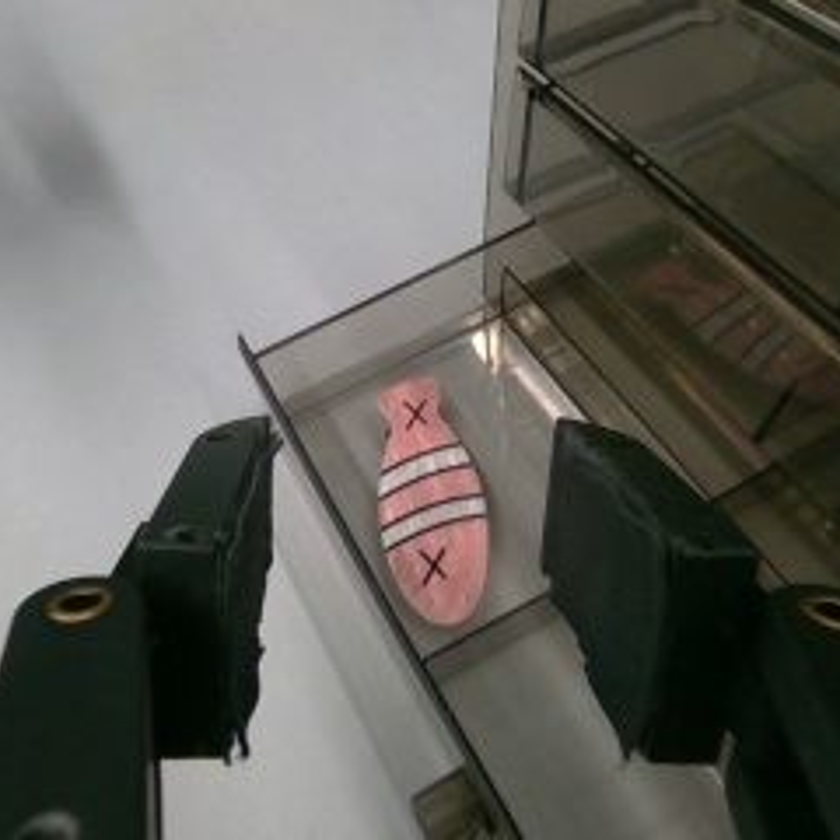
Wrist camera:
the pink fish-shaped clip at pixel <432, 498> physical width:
0.9 inches.
